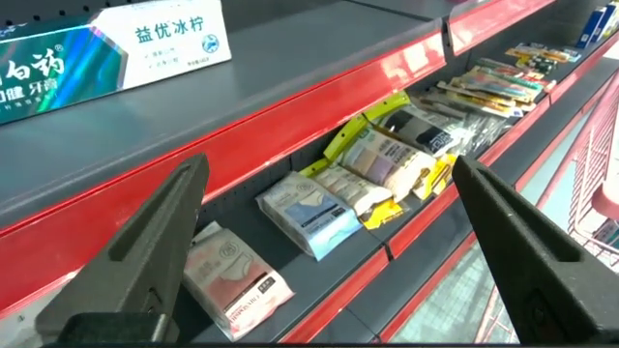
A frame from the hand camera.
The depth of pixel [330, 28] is 34.5 cm.
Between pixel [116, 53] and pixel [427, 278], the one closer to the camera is pixel [116, 53].
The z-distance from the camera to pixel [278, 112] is 24.4 cm.
